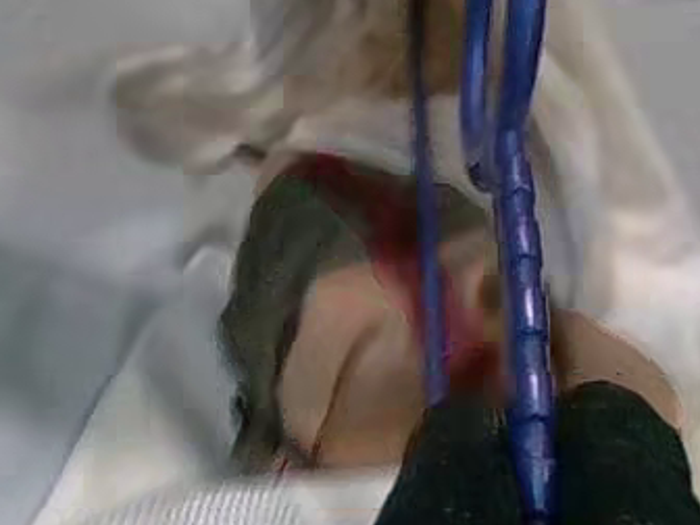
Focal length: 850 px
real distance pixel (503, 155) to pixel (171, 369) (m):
0.182
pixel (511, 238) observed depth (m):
0.098
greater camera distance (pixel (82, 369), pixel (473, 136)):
pixel (82, 369)
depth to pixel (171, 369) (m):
0.266
